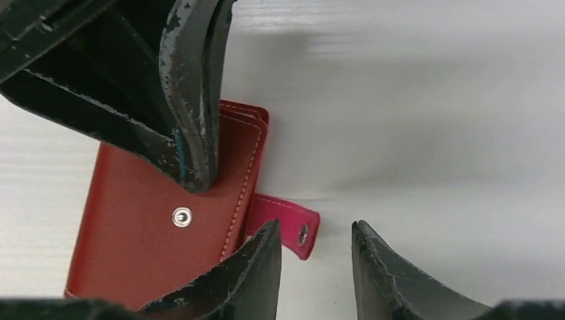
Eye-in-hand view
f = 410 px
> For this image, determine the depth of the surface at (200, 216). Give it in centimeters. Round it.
19 centimeters
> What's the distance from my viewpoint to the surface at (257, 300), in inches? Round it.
4 inches
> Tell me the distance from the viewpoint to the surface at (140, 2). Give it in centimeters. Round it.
10 centimeters
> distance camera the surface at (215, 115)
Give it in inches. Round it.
6 inches
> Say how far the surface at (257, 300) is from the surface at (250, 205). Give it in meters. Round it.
0.10 meters
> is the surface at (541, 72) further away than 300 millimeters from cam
no
